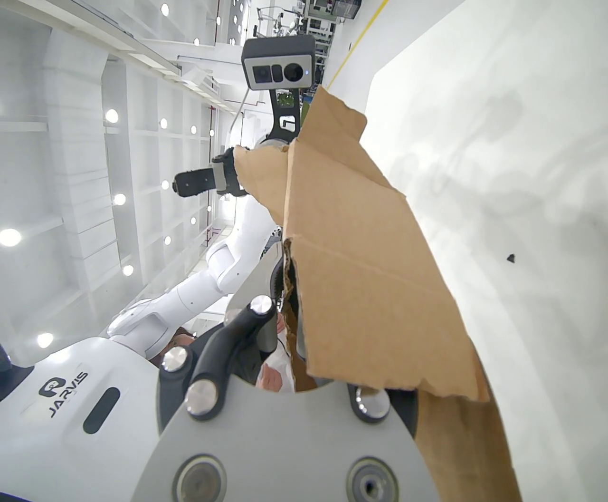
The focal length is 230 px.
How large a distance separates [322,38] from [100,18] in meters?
3.347

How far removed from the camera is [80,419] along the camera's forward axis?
0.877 feet

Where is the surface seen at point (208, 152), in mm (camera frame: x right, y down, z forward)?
(-2777, -2507, 6708)

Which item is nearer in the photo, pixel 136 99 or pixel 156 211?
pixel 136 99

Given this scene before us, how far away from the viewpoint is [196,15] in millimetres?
4801

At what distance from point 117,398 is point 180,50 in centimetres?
573.2

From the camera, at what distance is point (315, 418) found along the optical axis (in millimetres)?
52

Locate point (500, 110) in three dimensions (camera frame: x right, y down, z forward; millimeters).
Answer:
(200, -126, 210)

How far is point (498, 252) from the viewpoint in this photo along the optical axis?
0.664ft

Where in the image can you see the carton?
(361, 266)

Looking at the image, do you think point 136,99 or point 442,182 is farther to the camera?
point 136,99

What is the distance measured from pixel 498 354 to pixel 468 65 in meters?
0.320

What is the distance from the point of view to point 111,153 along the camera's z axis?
401.1cm

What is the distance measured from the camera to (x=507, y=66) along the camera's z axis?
202mm

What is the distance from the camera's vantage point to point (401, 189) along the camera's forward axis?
1.276 ft

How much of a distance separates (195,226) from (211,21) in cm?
522.6

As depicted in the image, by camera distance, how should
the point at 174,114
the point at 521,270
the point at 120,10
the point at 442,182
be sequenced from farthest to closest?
1. the point at 174,114
2. the point at 120,10
3. the point at 442,182
4. the point at 521,270

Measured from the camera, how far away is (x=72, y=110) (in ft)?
10.272
